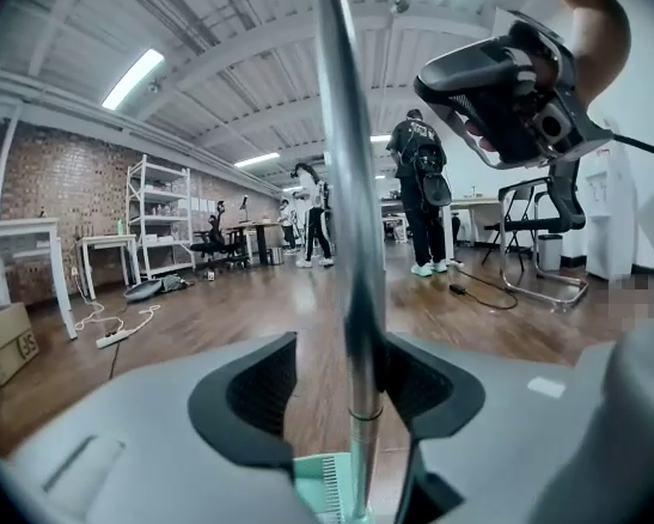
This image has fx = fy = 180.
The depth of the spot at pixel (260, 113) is 9 feet.
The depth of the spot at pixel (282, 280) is 6 feet.
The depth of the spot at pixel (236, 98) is 7 feet.
